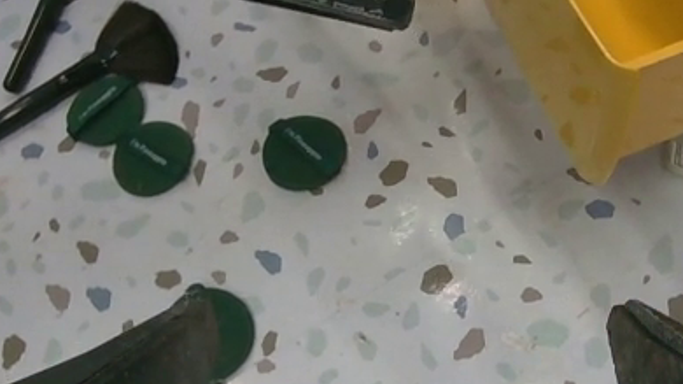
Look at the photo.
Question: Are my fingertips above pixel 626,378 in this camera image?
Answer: yes

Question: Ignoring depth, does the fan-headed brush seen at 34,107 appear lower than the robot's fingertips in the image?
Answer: no

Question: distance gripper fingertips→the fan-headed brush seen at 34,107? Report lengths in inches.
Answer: 15.9

